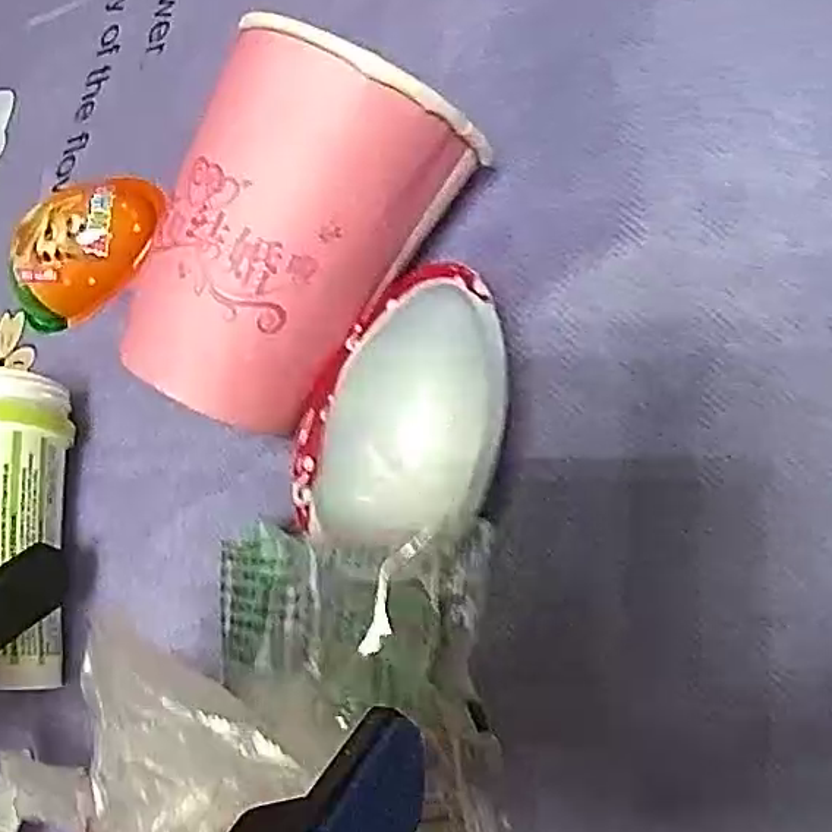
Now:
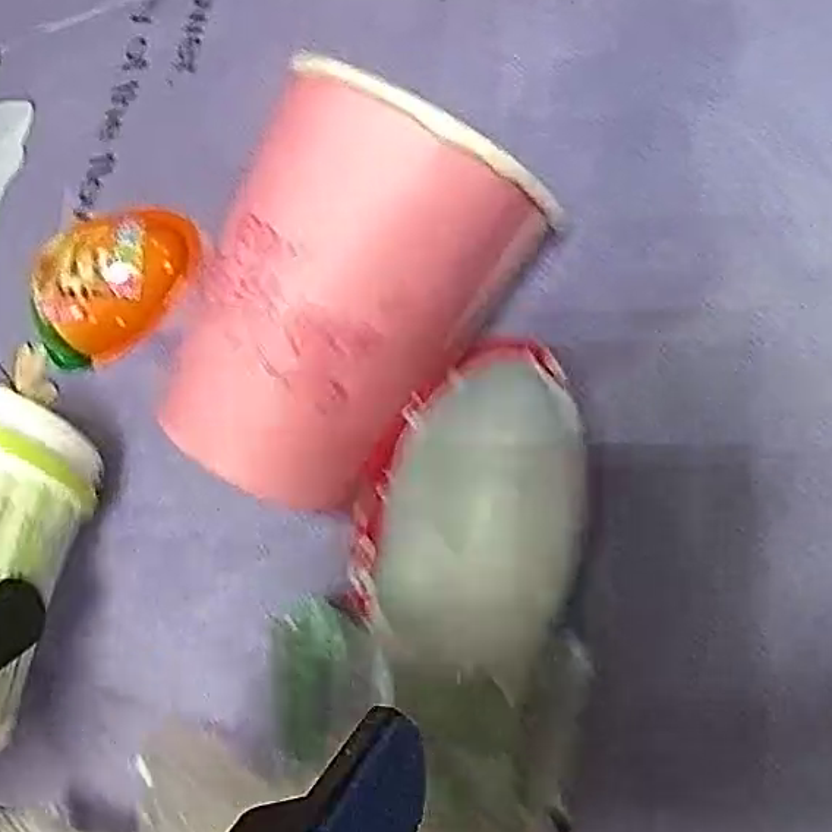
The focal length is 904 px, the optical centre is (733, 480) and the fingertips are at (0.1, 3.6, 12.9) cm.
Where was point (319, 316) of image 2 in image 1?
[263, 247]
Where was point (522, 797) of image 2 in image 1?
[438, 685]
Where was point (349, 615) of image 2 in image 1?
[292, 532]
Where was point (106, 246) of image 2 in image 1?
[79, 213]
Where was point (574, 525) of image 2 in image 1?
[495, 427]
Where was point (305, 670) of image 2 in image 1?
[251, 588]
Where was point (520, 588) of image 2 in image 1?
[447, 493]
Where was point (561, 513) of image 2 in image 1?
[484, 418]
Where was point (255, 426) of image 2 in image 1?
[207, 355]
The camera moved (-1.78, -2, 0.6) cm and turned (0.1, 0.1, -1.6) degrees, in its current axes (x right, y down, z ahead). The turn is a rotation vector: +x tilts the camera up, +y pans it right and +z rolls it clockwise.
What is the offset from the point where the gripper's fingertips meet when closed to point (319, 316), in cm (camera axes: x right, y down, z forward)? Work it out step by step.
Same point in image 1: (263, 247)
Lens distortion: too large to triangulate
Estimated depth ≈ 16.2 cm
Right of the camera ≈ -8.1 cm
Down from the camera ≈ -3.2 cm
From the fingertips = (right, down, depth) − fingertips = (-8.1, -3.2, 16.2) − (0.1, 3.6, 12.9) = (-8.2, -6.8, 3.3) cm
Between the fingers? no
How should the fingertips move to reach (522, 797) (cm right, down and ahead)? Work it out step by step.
Same point in image 1: (438, 685)
Lens distortion: too large to triangulate
Estimated depth ≈ 15.7 cm
Right of the camera ≈ -3.9 cm
Down from the camera ≈ 5.9 cm
From the fingertips = (right, down, depth) − fingertips = (-3.9, 5.9, 15.7) − (0.1, 3.6, 12.9) = (-4.0, 2.3, 2.8) cm
Between the fingers? no
